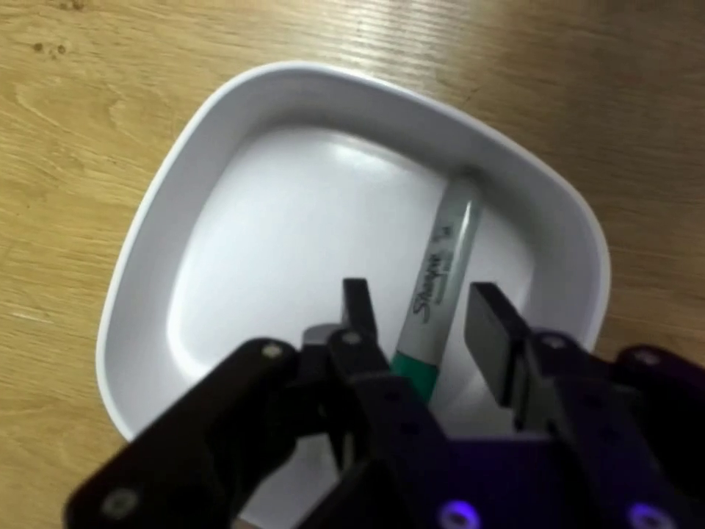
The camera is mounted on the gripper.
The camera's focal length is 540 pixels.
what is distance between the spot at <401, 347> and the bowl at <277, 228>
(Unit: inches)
around 3.2 inches
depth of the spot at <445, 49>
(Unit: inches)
around 10.0 inches
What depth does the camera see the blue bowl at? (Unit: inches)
no blue bowl visible
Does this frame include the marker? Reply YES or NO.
YES
